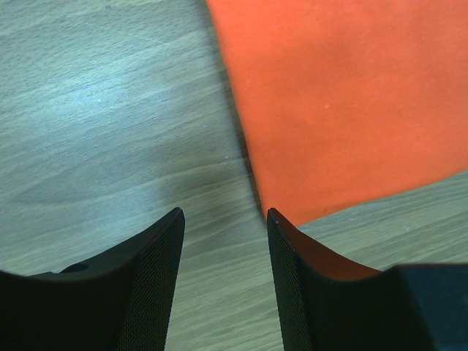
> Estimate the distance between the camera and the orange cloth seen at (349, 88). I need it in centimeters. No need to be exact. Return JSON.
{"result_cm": 17}
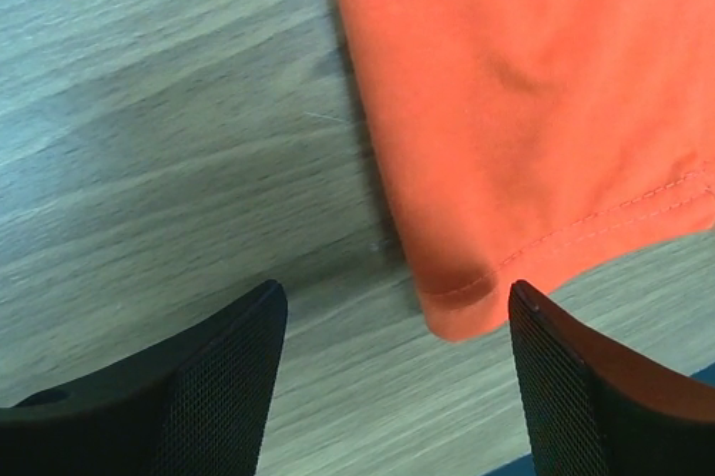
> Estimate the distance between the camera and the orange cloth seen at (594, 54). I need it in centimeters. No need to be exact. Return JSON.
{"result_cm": 14}
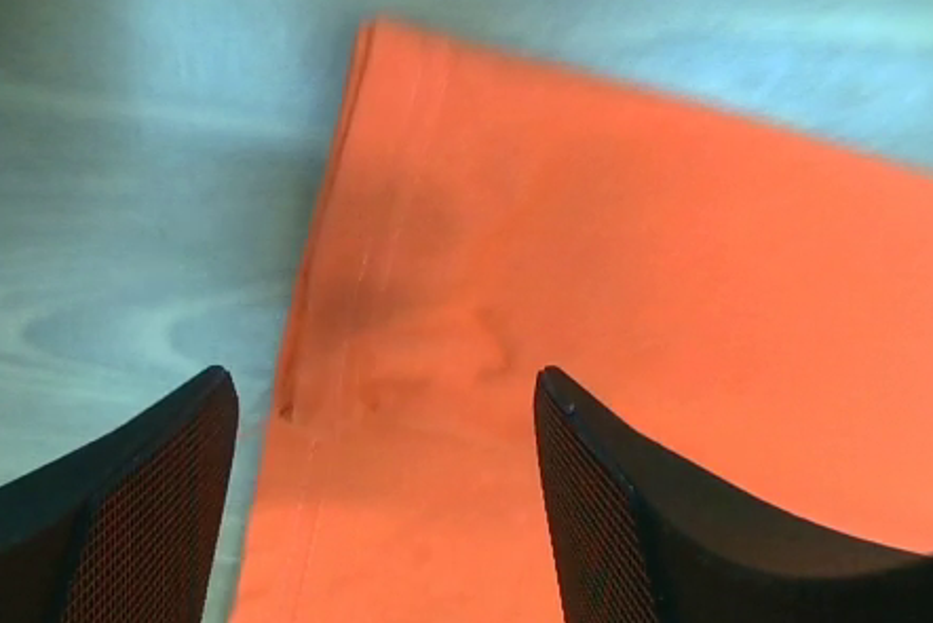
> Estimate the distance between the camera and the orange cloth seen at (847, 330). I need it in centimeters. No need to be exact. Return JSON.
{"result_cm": 21}
